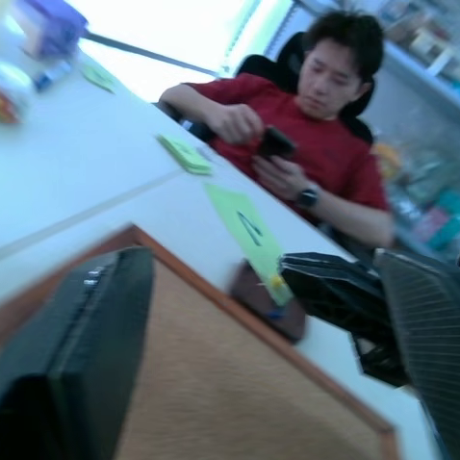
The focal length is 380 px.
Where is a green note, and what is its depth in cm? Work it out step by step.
Position in the image: (187, 154)
Edge pixels: (169, 137), (206, 174)
Size in pixels = sqrt((206 - 169)^2 + (174 - 137)^2) = 52 px
Real size ≈ 8.2 cm
Distance from the camera = focal length * real size / size in pixels = 380 * 8.2 / 52 = 59.9 cm
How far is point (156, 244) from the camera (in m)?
0.337
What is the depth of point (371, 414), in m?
0.333
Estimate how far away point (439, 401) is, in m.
0.074
